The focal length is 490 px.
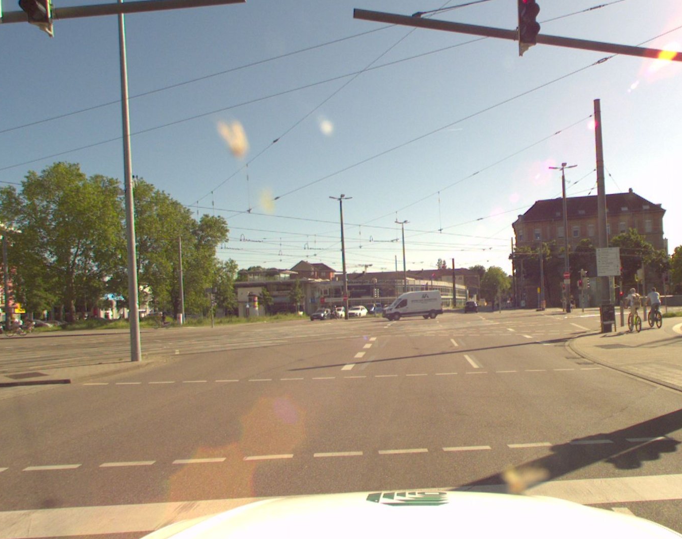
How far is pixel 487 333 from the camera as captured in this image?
2245 centimetres

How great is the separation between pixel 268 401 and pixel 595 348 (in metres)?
11.3

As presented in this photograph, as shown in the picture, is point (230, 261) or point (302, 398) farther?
point (230, 261)

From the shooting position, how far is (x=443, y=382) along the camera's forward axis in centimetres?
942

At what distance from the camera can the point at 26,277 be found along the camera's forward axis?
59258 mm

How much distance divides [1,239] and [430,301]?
45.0m

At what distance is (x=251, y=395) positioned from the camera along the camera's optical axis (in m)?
8.99

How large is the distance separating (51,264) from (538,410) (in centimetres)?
7789

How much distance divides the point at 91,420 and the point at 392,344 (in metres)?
12.6

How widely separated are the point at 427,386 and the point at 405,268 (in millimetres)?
67988

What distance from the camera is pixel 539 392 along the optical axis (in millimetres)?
7969

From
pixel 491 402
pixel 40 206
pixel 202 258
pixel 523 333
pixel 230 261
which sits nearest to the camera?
pixel 491 402

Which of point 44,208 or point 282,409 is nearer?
point 282,409

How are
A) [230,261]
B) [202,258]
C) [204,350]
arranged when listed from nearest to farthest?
[204,350] < [202,258] < [230,261]

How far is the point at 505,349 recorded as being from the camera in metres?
15.6

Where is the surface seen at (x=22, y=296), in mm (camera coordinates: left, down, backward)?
(34682, 3152, -59120)

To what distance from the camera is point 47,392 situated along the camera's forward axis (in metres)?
10.2

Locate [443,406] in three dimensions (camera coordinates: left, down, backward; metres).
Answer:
(-1.59, 2.05, -7.21)

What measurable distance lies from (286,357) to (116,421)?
8693mm

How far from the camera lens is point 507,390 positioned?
825 centimetres

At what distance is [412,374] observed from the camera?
10.8 meters

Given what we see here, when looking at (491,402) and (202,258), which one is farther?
(202,258)

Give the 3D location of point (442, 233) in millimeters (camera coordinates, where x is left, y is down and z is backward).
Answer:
(-6122, -2115, -28641)
